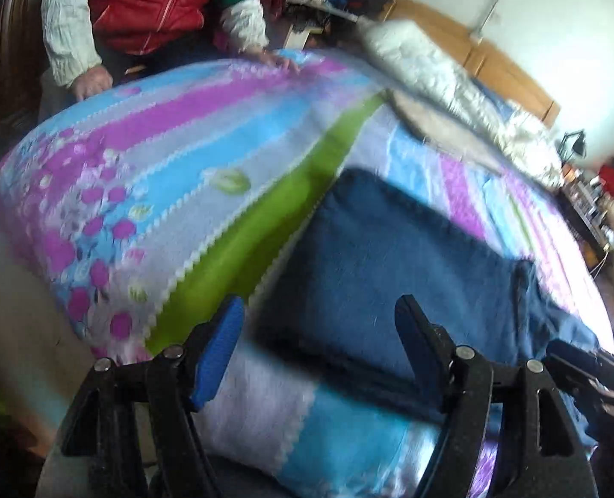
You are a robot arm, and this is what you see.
What distance is the striped bed sheet seen at [191, 135] from the camera at? (in centimeters)
Don't guess: give "skip" if it isn't shown.

26.5

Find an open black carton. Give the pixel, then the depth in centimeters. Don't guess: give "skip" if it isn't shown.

skip

